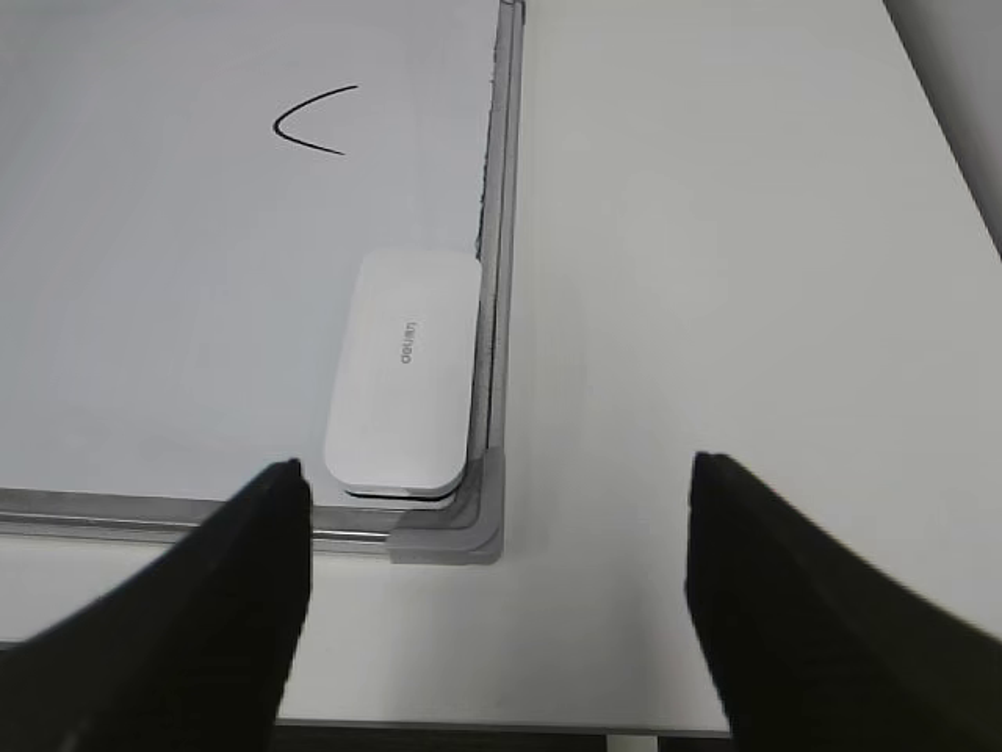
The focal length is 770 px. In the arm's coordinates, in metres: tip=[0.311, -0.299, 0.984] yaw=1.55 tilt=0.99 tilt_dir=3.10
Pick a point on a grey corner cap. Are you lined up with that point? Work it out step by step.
Grey corner cap: pixel (451, 535)
Spot straight below the gripper: (468, 701)
Gap right in the image: about -0.007 m
Gap up in the image: about 0.061 m
Image right, in the arm's axes = (cos(yaw), sin(yaw)) = (cos(1.55), sin(1.55)) = (0.021, 1.000)
Image up, in the arm's axes = (-sin(yaw), cos(yaw)) = (-1.000, 0.021)
Move = gap right * image right + gap up * image up = -0.007 * (0.021, 1.000) + 0.061 * (-1.000, 0.021) = (-0.061, -0.006) m
Target = tip + move = (0.311, -0.299) + (-0.061, -0.006) = (0.250, -0.305) m
Distance to move = sqrt((-0.061)^2 + (-0.006)^2) = 0.061 m
Lined up (within 0.02 m)? 0.061 >= 0.02, so no
